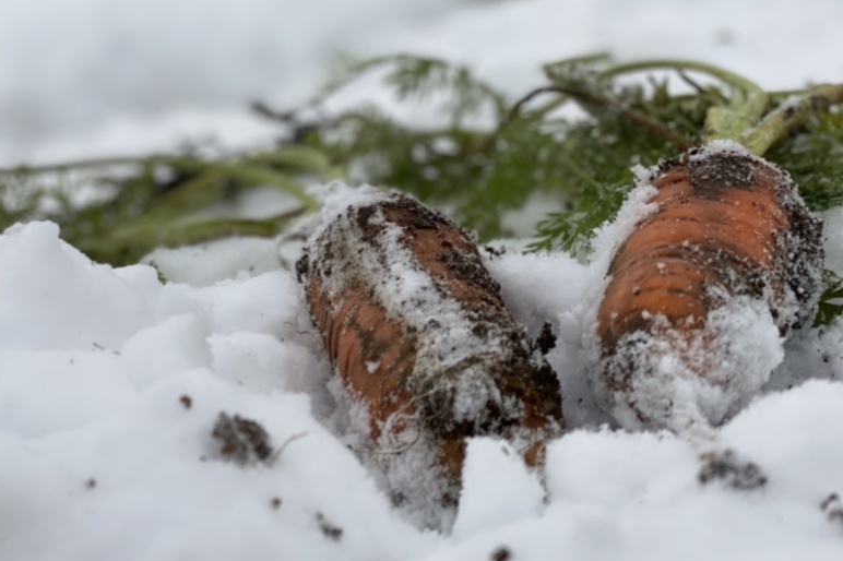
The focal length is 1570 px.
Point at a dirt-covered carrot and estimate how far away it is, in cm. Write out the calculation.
Location: (704, 277)
Endpoints: (649, 425), (780, 110)
Span in pixels = √((780 - 649)² + (425 - 110)²) = 341 px
True span ≈ 7.1 cm
Distance from the camera = focal length · true span / span in pixels = 1570 · 7.1 / 341 = 32.7 cm
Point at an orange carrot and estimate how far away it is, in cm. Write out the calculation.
Location: (423, 334)
Endpoints: (329, 197), (530, 461)
Span in pixels = √((530 - 329)² + (461 - 197)²) = 332 px
True span ≈ 6.9 cm
Distance from the camera = focal length · true span / span in pixels = 1570 · 6.9 / 332 = 32.6 cm
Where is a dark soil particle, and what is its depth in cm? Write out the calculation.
Location: (732, 473)
Endpoints: (701, 466), (767, 480)
Span in pixels = √((767 - 701)² + (480 - 466)²) = 67 px
True span ≈ 1.2 cm
Distance from the camera = focal length · true span / span in pixels = 1570 · 1.2 / 67 = 28.1 cm
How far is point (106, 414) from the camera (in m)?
0.297
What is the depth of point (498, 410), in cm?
30.8
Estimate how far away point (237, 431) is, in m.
0.295
